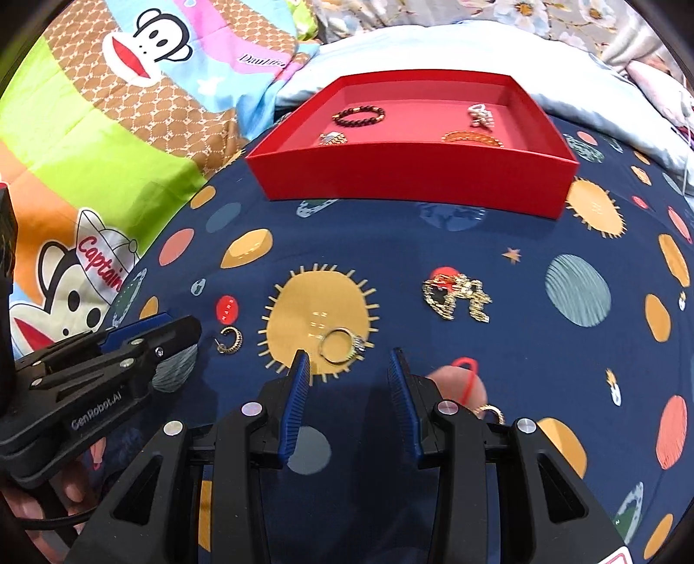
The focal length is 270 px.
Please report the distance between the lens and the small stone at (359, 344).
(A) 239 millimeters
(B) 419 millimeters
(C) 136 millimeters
C

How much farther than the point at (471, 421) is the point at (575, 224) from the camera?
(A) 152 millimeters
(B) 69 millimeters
B

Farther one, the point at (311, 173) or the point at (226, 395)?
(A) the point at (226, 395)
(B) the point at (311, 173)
B

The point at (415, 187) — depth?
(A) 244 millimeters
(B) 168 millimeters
B

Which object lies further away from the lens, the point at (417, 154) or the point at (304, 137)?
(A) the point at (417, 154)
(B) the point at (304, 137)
B

